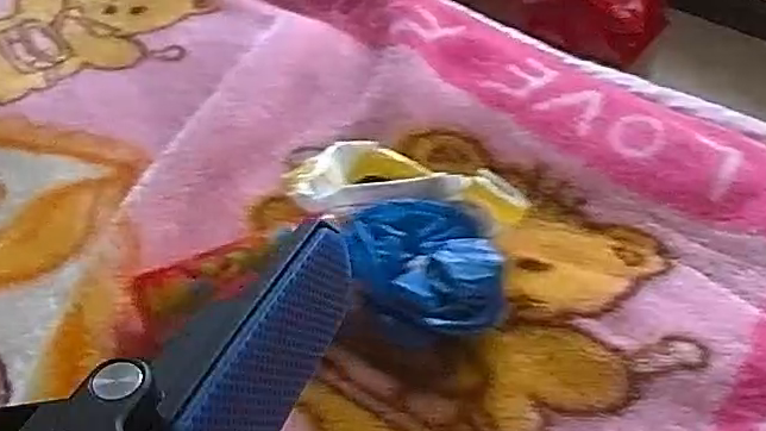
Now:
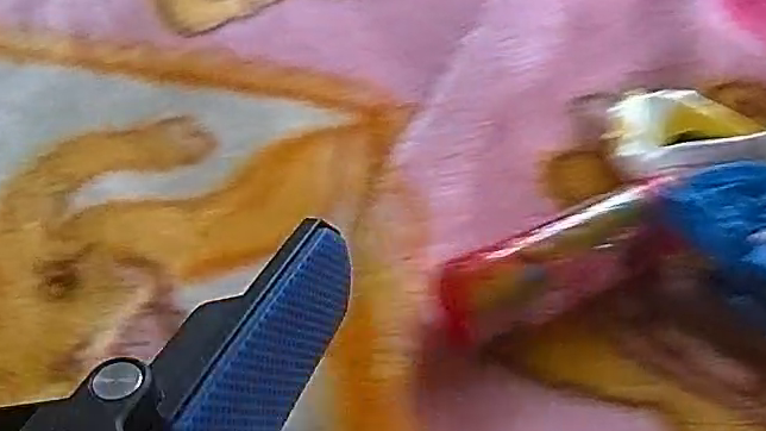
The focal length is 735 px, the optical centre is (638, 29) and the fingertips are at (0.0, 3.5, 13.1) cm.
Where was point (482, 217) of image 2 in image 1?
[186, 247]
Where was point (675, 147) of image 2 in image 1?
[352, 187]
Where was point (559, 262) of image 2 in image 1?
[224, 280]
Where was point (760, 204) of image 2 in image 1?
[420, 235]
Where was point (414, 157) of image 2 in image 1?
[139, 199]
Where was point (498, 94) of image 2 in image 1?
[221, 147]
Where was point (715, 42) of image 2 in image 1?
[424, 95]
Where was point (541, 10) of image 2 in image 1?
[276, 73]
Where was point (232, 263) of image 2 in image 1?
[6, 283]
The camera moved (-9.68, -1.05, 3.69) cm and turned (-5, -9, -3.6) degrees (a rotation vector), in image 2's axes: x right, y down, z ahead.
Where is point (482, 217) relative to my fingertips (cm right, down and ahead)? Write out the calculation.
Match in image 1: (186, 247)
Lens distortion: too large to triangulate
Depth by eye ≈ 26.7 cm
Right of the camera ≈ -5.9 cm
Down from the camera ≈ 7.1 cm
Offset = (right, down, depth) - fingertips = (-5.9, 7.1, 26.7) - (0.0, 3.5, 13.1) = (-5.9, 3.6, 13.6) cm
Would closing now pinch that exact spot? no
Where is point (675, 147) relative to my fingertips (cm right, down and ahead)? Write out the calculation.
Match in image 1: (352, 187)
Lens distortion: too large to triangulate
Depth by eye ≈ 28.9 cm
Right of the camera = (x - centre x) · depth / focal length = (675 - 638) · 28.9 / 735 = 1.5 cm
Down from the camera = (y - centre y) · depth / focal length = (147 - 29) · 28.9 / 735 = 4.6 cm
Offset = (right, down, depth) - fingertips = (1.5, 4.6, 28.9) - (0.0, 3.5, 13.1) = (1.5, 1.1, 15.8) cm
Would closing now pinch that exact spot? no
